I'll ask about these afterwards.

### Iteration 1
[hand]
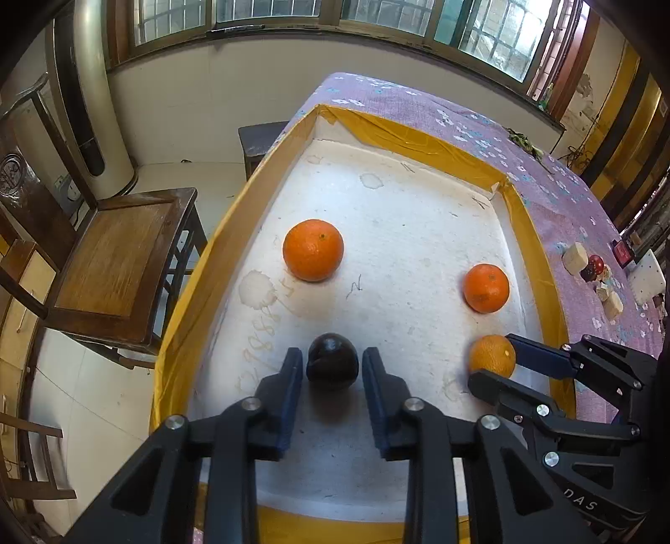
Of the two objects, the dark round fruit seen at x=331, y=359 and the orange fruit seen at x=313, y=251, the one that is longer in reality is the orange fruit.

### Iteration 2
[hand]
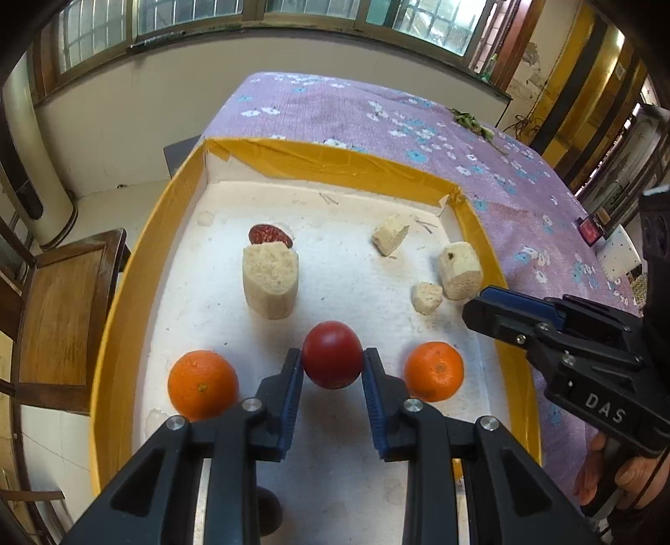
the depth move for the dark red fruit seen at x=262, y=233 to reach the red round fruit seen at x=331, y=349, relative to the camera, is closer
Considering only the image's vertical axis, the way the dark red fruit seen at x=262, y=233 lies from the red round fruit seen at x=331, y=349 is up.
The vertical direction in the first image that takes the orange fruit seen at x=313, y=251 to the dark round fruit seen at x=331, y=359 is down.
